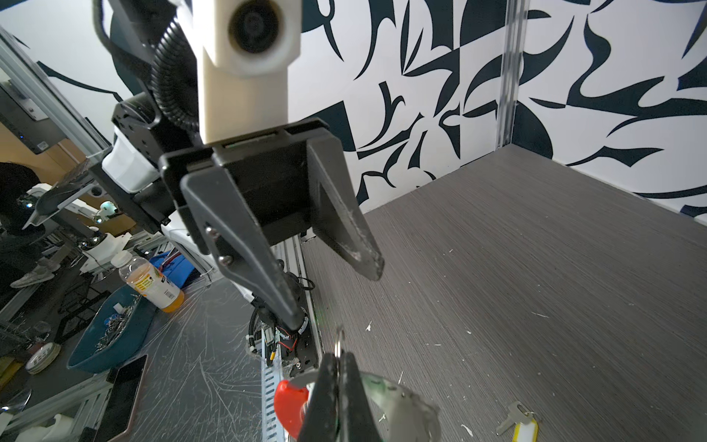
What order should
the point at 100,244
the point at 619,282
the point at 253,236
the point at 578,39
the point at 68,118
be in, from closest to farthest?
the point at 253,236
the point at 619,282
the point at 68,118
the point at 578,39
the point at 100,244

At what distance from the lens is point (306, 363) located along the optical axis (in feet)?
1.57

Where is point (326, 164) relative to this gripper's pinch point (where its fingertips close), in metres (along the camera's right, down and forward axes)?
(-0.006, -0.082, 0.051)

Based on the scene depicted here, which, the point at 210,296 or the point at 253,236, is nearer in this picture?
the point at 253,236

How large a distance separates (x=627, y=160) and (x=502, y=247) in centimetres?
32.6

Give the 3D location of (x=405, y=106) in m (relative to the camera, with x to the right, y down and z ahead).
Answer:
(0.189, -0.304, 0.687)

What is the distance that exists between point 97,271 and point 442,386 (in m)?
1.32

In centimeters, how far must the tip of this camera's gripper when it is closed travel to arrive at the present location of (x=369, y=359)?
40.6

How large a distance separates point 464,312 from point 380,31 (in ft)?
1.97

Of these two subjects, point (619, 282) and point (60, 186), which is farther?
point (60, 186)

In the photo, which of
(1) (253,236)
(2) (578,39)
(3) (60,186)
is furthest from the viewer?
(3) (60,186)

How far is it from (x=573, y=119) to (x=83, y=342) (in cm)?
134.5

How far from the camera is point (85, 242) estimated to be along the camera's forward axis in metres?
0.98

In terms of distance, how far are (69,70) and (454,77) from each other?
870 mm

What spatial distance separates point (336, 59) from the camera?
58.3cm

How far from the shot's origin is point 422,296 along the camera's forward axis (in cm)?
50.4

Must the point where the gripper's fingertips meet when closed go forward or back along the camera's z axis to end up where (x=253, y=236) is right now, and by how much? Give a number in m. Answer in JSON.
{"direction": "forward", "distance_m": 0.024}

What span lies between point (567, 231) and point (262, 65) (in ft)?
2.12

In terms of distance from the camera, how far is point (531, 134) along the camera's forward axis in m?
0.72

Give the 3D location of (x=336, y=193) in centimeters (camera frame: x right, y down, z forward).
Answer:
(0.0, -1.5, 13.8)

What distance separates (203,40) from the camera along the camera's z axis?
0.10m

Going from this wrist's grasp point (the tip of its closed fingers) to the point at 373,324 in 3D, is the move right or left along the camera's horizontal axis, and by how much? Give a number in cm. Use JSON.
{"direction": "right", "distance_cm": 7.4}

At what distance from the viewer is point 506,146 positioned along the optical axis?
76.5cm

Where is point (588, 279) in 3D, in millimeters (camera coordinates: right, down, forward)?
(439, 92, 431)

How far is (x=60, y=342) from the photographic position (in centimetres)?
202.6

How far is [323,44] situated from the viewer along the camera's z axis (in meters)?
0.56

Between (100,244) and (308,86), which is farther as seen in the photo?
(100,244)
